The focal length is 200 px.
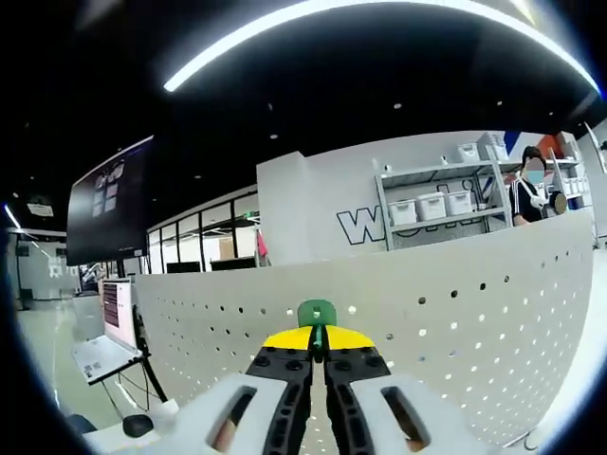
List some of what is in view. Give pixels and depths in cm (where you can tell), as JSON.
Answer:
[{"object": "green hook", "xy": [317, 314], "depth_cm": 11.5}, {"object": "wall screen", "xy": [109, 204]}, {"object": "person", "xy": [531, 190]}, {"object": "laptop", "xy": [114, 327]}]

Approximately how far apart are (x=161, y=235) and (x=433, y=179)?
6.127 metres

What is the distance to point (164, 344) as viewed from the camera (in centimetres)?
22.4

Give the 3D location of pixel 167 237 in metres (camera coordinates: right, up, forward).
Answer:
(-3.906, -0.126, 4.266)

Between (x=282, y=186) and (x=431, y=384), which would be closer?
(x=431, y=384)

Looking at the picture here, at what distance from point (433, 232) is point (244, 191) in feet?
10.714

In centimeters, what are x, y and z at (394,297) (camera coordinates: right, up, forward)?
(5.6, -4.6, 13.0)

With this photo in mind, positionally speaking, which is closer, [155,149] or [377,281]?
[377,281]

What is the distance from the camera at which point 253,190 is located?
3.507m

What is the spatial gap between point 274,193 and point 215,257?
2.097 meters

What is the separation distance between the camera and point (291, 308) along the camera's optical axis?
6.03 inches

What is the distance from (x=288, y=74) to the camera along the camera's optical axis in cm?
162.4

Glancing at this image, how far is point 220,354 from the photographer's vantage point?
0.179 m

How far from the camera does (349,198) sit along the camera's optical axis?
2.619 meters

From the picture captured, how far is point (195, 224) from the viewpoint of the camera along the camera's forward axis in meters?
3.997

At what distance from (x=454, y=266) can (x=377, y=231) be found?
8.097ft

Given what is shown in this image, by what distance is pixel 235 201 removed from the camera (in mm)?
3665
